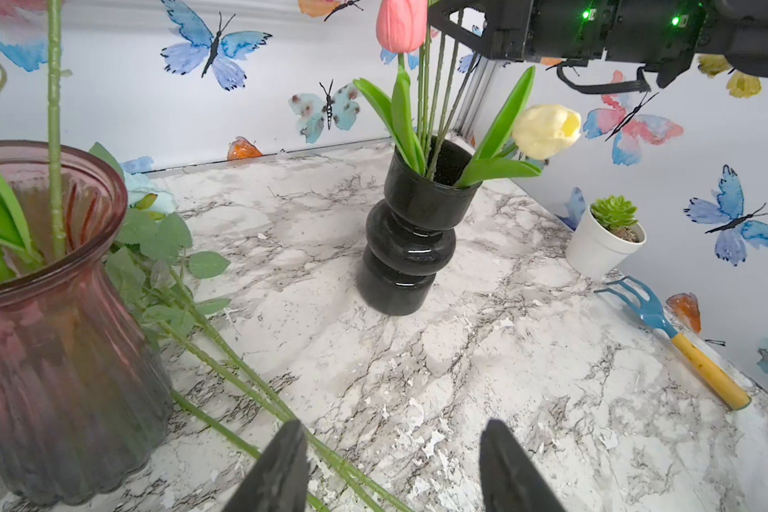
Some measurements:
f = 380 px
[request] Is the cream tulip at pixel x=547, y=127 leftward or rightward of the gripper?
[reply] right
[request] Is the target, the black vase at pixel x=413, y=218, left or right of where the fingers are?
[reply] right
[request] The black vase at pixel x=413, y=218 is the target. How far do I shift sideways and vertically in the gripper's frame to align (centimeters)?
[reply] right by 2.6 centimeters, down by 7.7 centimeters
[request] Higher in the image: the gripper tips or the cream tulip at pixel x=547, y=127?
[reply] the cream tulip at pixel x=547, y=127
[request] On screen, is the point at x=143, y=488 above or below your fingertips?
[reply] below
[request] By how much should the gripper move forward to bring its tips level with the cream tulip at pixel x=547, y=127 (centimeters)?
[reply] 17.5 centimeters
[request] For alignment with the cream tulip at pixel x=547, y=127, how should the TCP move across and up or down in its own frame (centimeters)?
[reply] right by 10.2 centimeters, up by 3.0 centimeters
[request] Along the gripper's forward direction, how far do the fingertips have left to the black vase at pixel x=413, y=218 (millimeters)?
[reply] 269 millimeters
